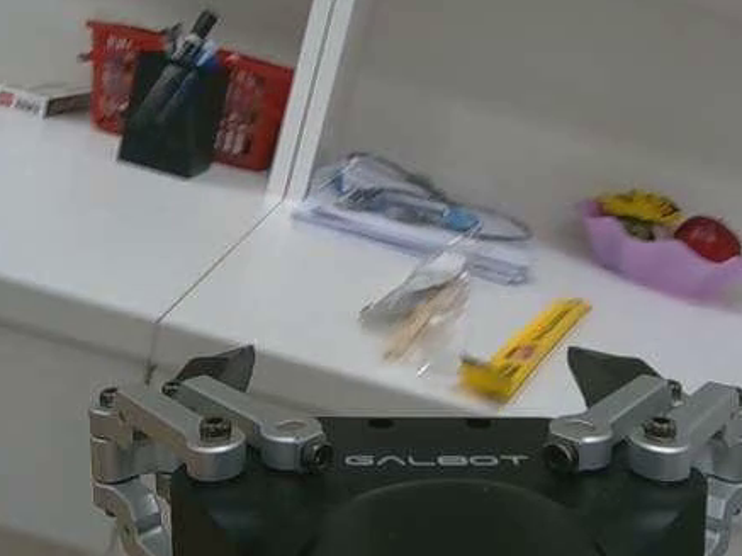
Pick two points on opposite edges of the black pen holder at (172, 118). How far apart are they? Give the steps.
Real span: about 10.2 cm
Opposite edges: (161, 171), (184, 67)
Apparent span = sqrt((184 - 161)^2 + (171 - 67)^2) = 107 px
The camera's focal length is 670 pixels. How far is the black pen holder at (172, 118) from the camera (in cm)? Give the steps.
Depth = focal length * real span / apparent span = 670 * 10.2 / 107 = 63.9 cm
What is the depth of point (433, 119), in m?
0.862
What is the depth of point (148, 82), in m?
0.632
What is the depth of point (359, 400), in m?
0.341
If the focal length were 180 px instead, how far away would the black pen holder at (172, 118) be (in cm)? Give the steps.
Depth = focal length * real span / apparent span = 180 * 10.2 / 107 = 17.2 cm
